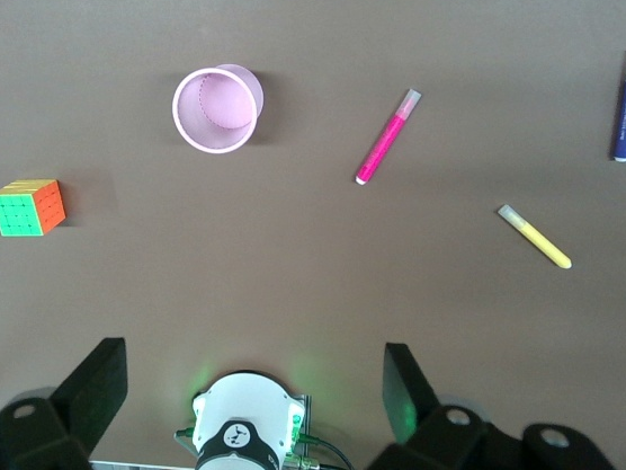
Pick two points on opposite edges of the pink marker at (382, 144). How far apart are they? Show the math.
Real size ≈ 13.2 cm
Endpoints: (359, 182), (416, 90)
Size in pixels = √((416 - 359)² + (182 - 90)²) = 108 px
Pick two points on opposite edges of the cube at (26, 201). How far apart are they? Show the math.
Real size ≈ 8.1 cm
Endpoints: (21, 180), (35, 236)
Size in pixels = √((35 - 21)² + (236 - 180)²) = 58 px
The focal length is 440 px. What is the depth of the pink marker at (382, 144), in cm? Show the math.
Distance = focal length × real size / size in pixels = 440 × 13.2 / 108 = 53.8 cm
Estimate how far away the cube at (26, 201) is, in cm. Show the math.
Distance = focal length × real size / size in pixels = 440 × 8.1 / 58 = 61.4 cm
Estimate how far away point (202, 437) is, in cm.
69.6
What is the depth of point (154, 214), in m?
0.62
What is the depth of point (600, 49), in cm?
50.0
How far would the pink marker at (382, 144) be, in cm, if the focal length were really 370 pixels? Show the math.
Distance = focal length × real size / size in pixels = 370 × 13.2 / 108 = 45.2 cm
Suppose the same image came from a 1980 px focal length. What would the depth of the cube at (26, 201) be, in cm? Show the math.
Distance = focal length × real size / size in pixels = 1980 × 8.1 / 58 = 276.5 cm
